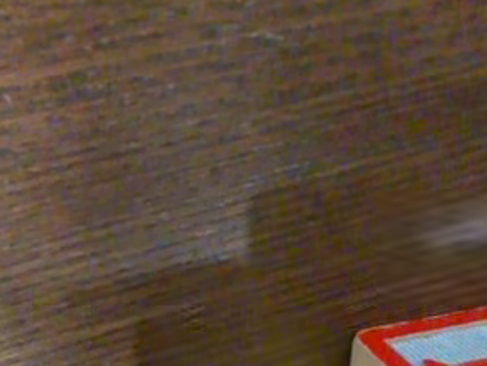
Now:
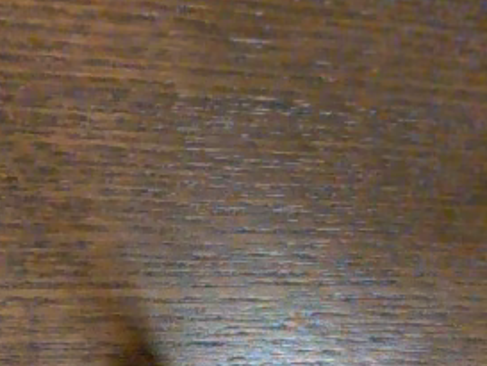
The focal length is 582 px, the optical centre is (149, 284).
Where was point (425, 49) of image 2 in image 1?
out of view
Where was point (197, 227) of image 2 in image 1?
out of view
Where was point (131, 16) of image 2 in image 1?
out of view
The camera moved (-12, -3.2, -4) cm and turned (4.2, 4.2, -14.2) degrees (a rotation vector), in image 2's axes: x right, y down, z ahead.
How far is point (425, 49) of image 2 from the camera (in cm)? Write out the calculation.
Same point in image 1: out of view, so can't triangulate
Estimated depth ≈ 8.0 cm
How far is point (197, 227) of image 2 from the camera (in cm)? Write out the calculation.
Same point in image 1: out of view, so can't triangulate
Estimated depth ≈ 8.4 cm
